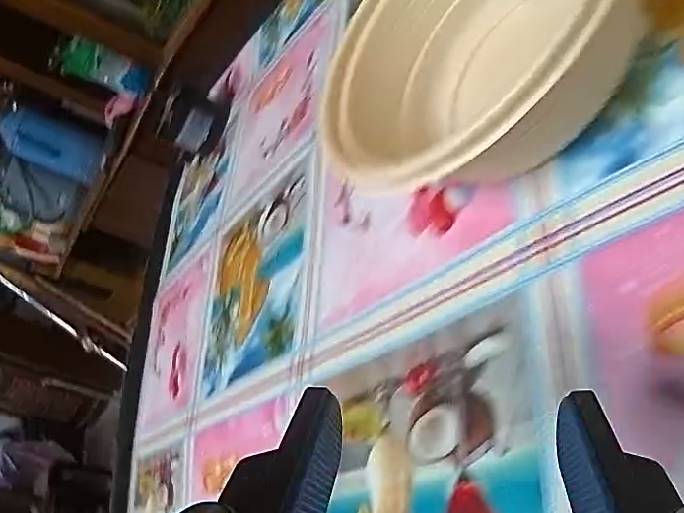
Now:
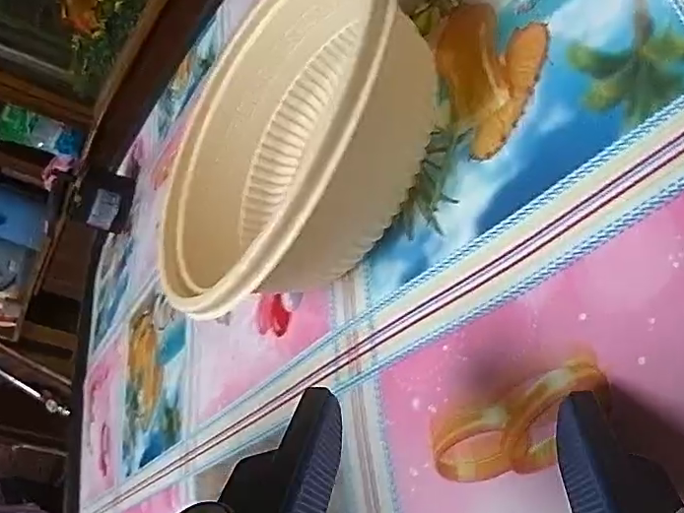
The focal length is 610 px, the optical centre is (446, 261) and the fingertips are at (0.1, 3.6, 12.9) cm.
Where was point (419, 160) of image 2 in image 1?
[627, 63]
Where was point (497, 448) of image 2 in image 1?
out of view
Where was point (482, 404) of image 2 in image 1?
out of view
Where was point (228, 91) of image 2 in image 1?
out of view
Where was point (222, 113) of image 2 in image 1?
[388, 15]
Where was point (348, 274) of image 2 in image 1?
[537, 169]
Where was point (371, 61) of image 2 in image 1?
out of view
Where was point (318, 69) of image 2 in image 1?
out of view
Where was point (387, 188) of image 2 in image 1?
[602, 85]
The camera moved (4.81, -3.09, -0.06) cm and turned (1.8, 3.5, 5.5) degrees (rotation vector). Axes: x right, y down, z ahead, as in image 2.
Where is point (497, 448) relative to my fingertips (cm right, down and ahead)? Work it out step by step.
Same point in image 1: out of view, so can't triangulate
Depth by eye: about 14.1 cm
Right of the camera: about 1.2 cm
Down from the camera: about 4.5 cm
Offset = (right, down, depth) - fingertips = (1.2, 4.5, 14.1) - (0.1, 3.6, 12.9) = (1.1, 0.9, 1.2) cm
Is that point where the fingertips would close? maybe
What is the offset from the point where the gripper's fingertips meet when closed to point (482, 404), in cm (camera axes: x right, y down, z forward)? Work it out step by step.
Same point in image 1: out of view, so can't triangulate
Depth by eye: about 14.8 cm
Right of the camera = (x - centre x) * depth / focal length = (482 - 446) * 14.8 / 610 = 0.9 cm
Down from the camera = (y - centre y) * depth / focal length = (404 - 261) * 14.8 / 610 = 3.5 cm
Offset = (right, down, depth) - fingertips = (0.9, 3.5, 14.8) - (0.1, 3.6, 12.9) = (0.8, -0.1, 1.9) cm
Is that point where the fingertips would close? no
